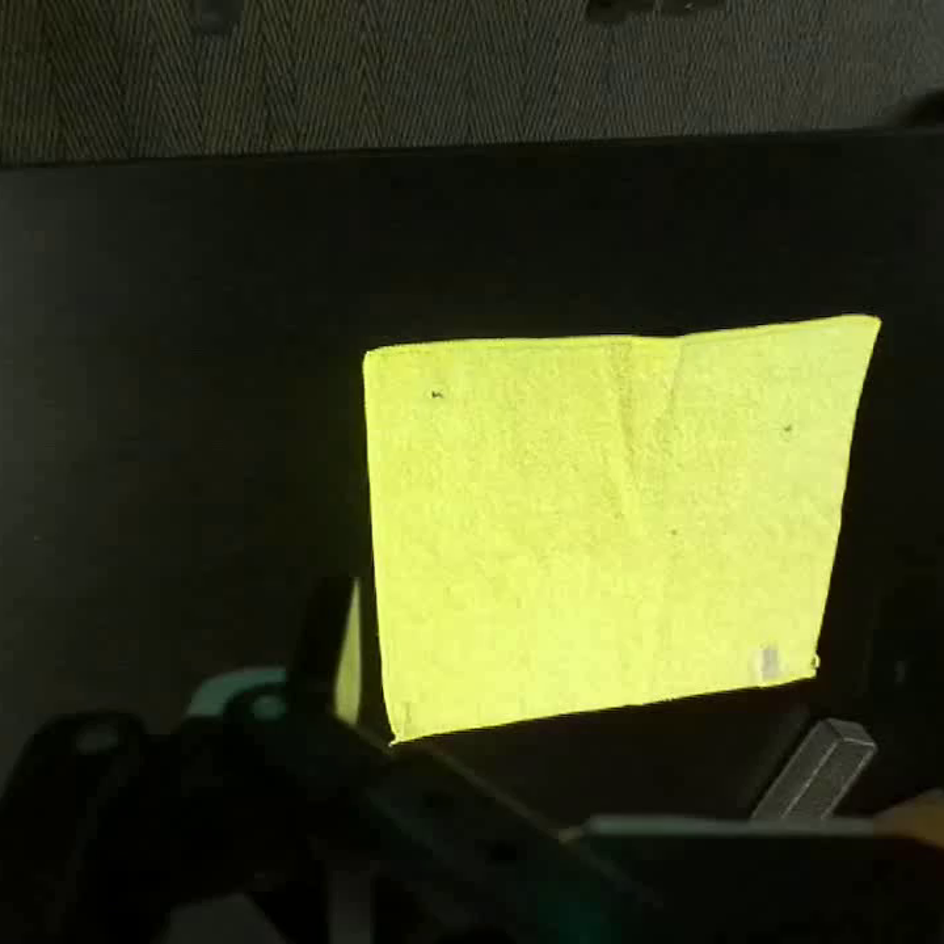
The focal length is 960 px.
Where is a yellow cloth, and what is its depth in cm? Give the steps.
Position in the image: (603, 525)
Endpoints: (372, 544), (841, 514)
Size in pixels = sqrt((841 - 372)^2 + (544 - 514)^2) = 470 px
True size: about 36.3 cm
Depth = focal length * true size / size in pixels = 960 * 36.3 / 470 = 74.1 cm
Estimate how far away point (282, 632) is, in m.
0.684
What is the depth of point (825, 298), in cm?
65.0
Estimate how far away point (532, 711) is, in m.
0.768
